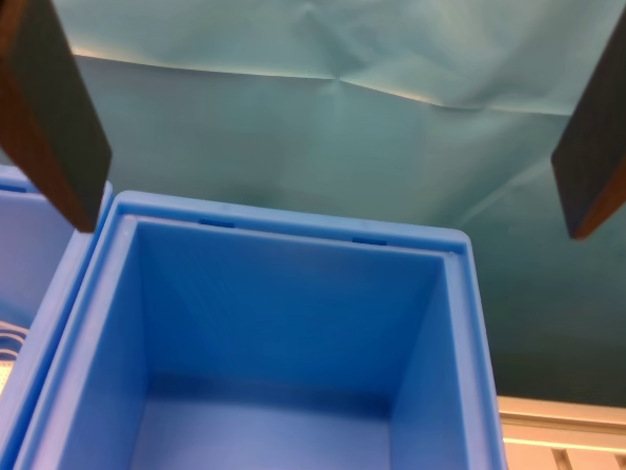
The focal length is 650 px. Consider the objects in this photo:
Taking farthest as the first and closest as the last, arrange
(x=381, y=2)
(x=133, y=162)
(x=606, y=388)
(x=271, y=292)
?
(x=606, y=388) → (x=133, y=162) → (x=381, y=2) → (x=271, y=292)

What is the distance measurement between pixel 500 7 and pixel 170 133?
22.7 centimetres

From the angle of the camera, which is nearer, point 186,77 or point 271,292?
point 271,292

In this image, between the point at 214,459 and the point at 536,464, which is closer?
the point at 214,459

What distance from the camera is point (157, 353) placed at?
347mm

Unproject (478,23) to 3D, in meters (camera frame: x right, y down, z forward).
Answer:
(0.098, -0.126, 0.390)

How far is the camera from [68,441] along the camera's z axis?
20.5 centimetres

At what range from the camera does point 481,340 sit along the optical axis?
0.798ft

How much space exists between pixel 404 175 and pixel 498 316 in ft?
0.56

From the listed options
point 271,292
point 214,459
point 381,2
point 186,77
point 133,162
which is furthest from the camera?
point 133,162

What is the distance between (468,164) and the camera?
465 mm

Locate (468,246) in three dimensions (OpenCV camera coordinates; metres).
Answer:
(0.065, 0.005, 0.274)

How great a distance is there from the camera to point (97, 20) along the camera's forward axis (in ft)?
1.28

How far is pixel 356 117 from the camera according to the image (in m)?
0.44

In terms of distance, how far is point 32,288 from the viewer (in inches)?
12.33

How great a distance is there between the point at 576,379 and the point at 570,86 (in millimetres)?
311

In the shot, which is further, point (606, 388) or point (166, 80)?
point (606, 388)

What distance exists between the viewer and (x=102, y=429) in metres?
0.25

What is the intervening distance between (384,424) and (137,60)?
0.871 ft

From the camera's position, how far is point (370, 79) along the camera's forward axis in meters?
0.42

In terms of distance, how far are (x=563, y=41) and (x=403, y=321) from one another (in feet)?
0.69

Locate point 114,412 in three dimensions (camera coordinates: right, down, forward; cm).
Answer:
(-8.2, 7.4, 27.2)

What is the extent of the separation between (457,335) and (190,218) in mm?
119
